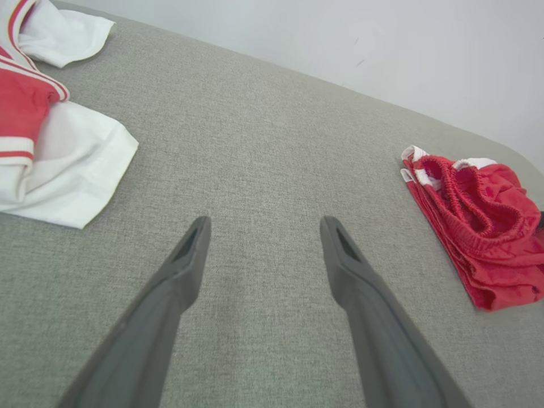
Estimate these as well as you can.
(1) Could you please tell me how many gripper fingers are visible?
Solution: There are two gripper fingers visible.
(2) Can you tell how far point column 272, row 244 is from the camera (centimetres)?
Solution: 17.9
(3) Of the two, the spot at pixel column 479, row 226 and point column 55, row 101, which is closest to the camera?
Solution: point column 55, row 101
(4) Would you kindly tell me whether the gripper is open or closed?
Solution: It is open.
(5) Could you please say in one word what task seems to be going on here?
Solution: Folding
